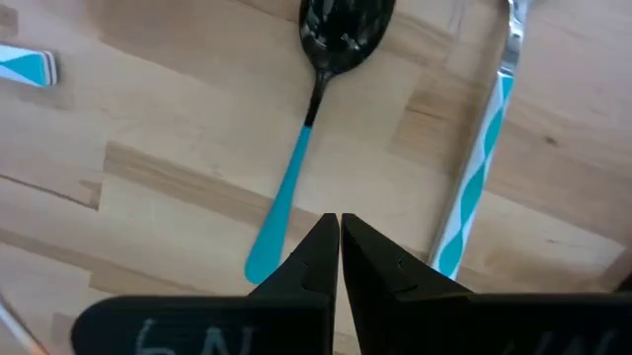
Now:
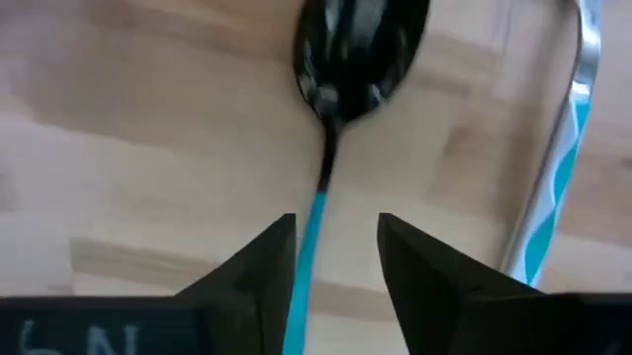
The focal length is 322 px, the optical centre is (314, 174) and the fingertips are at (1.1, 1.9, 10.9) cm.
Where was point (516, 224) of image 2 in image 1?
[457, 177]
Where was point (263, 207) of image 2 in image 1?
[260, 136]
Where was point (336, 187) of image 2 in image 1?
[319, 127]
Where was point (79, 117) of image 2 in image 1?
[134, 43]
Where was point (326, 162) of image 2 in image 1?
[313, 106]
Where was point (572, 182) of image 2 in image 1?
[500, 148]
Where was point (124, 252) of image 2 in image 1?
[147, 160]
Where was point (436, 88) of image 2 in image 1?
[403, 57]
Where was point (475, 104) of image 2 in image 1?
[432, 74]
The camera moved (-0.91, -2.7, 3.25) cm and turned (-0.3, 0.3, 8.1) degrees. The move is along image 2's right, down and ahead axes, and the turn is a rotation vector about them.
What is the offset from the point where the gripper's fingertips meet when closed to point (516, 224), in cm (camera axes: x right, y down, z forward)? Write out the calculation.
In image 1: (457, 177)
Lens distortion: small
Without the rotation = (457, 177) rotated by (0.3, -0.3, -8.1) degrees = (454, 155)
Disparity in y = 155 - 224 = -69 px
Pixels from centre = 155 - 174 = -19 px
Depth = (focal length * move down - pixels from centre * move ahead) / disparity = (322 * (-2.7) - (-19) * 3.25) / (-69) = (-869.4 - (-61.75)) / (-69) = -807.65 / (-69) = 11.7 cm
Right of the camera ~ 7.5 cm
Down from the camera ~ 1.8 cm
Offset = (right, down, depth) - fingertips = (7.5, 1.8, 11.7) - (1.1, 1.9, 10.9) = (6.4, -0.1, 0.8) cm
Between the fingers? no
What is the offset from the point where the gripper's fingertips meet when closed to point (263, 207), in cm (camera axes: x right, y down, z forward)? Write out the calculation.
In image 1: (260, 136)
Lens distortion: small
Without the rotation = (260, 136) rotated by (0.3, -0.3, -8.1) degrees = (253, 142)
Disparity in y = 142 - 207 = -65 px
Pixels from centre = 142 - 174 = -32 px
Depth = (focal length * move down - pixels from centre * move ahead) / disparity = (322 * (-2.7) - (-32) * 3.25) / (-65) = (-869.4 - (-104)) / (-65) = -765.4 / (-65) = 11.8 cm
Right of the camera = (x - centre x) * depth / focal length = (263 - 314) * 11.8 / 322 = -1.9 cm
Down from the camera = (y - centre y) * depth / focal length = (207 - 174) * 11.8 / 322 = 1.2 cm
Offset = (right, down, depth) - fingertips = (-1.9, 1.2, 11.8) - (1.1, 1.9, 10.9) = (-3.0, -0.7, 0.9) cm
Between the fingers? maybe
